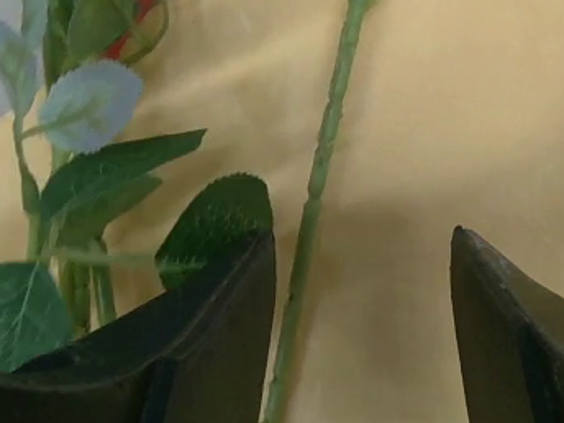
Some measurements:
The camera is separated from the surface at x=525, y=48 by 170 mm.
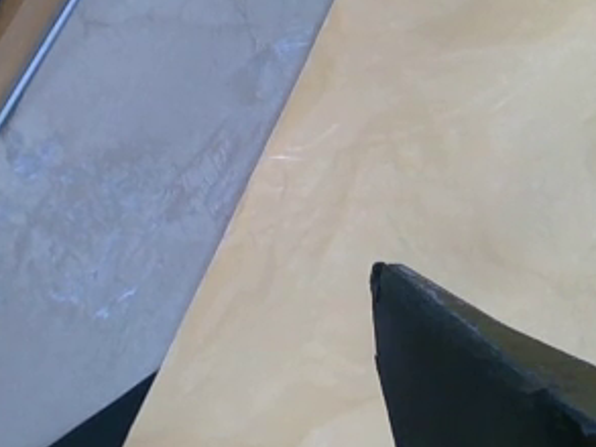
The camera is separated from the surface at x=485, y=382 by 101 mm.
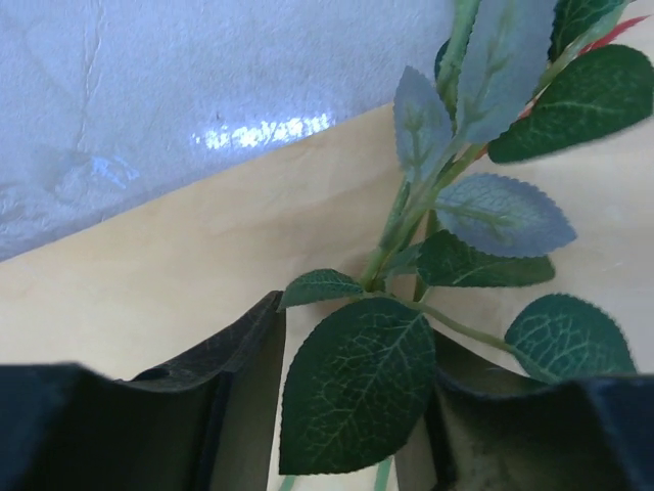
The camera is separated from the surface at x=341, y=260 by 153 mm.
